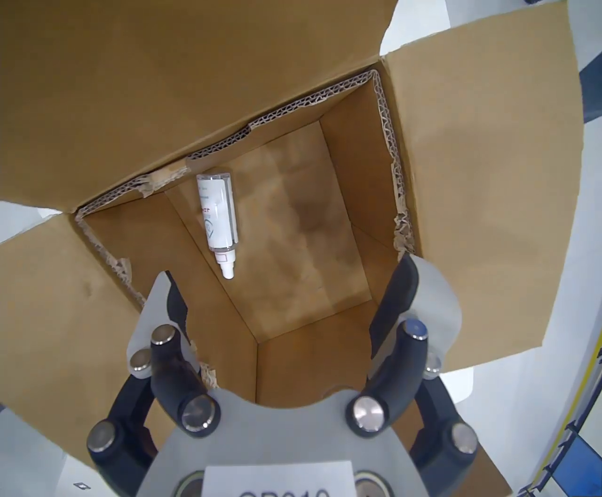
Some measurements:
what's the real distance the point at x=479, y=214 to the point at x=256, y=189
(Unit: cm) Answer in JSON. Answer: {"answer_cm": 24.5}
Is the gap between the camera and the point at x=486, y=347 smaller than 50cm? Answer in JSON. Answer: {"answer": true}
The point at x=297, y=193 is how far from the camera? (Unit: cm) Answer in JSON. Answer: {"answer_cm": 31.5}
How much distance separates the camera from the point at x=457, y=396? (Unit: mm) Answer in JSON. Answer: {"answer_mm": 538}
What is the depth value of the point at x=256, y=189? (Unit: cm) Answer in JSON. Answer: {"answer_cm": 30.6}
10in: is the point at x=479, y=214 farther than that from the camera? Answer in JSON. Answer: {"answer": false}
